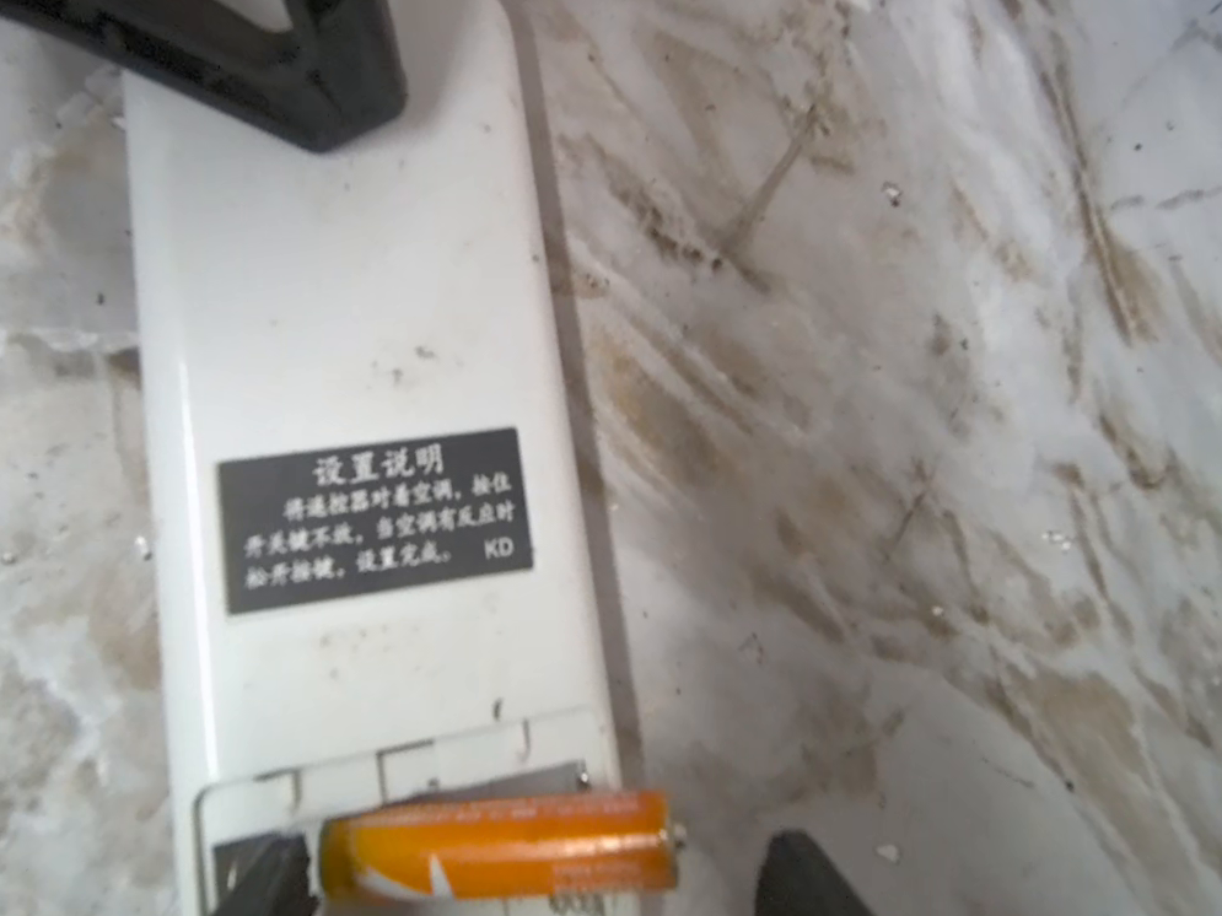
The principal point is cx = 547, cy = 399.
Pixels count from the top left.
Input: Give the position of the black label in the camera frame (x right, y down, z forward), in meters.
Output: (-0.023, 0.013, 0.101)
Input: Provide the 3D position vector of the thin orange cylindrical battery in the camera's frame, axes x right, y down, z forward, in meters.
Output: (0.004, 0.046, 0.094)
